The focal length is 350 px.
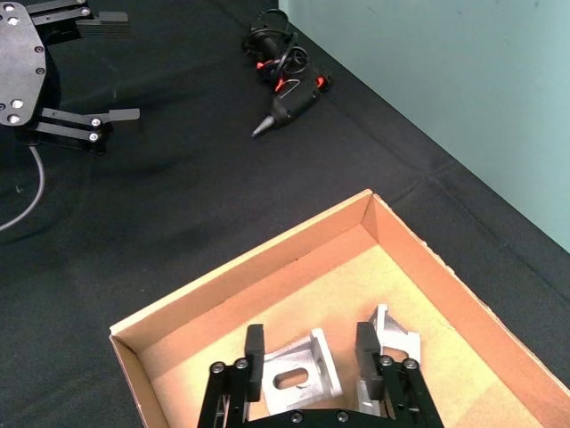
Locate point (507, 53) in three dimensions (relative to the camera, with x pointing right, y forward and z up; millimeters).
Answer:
(325, 507, 236)

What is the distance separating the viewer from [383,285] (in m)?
0.284

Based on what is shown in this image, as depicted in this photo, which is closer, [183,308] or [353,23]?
[183,308]

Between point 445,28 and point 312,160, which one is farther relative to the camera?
point 445,28

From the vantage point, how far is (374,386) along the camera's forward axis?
13.4 cm

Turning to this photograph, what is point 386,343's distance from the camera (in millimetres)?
230

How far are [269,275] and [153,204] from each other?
0.120 m

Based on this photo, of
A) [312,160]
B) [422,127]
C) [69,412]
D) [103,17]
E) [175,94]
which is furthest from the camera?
[422,127]

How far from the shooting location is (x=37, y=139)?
22.0cm

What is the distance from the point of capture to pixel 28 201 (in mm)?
298

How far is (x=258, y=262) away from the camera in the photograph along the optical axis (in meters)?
0.252

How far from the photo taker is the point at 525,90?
1.665ft

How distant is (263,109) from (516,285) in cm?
29.2

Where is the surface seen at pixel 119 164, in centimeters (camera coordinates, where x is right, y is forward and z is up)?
(-15.4, 32.7, 4.7)

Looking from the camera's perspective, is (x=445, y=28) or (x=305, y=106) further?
(x=445, y=28)

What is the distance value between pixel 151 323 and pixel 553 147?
58.6 cm

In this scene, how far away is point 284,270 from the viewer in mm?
280

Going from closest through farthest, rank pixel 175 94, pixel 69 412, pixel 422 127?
pixel 69 412
pixel 175 94
pixel 422 127

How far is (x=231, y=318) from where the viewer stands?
257mm

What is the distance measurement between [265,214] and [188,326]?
11.6 cm

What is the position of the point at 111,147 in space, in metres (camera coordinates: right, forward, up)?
(-0.167, 0.338, 0.065)

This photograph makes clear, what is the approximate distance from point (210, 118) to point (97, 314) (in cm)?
21.9

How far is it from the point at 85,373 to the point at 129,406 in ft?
0.124
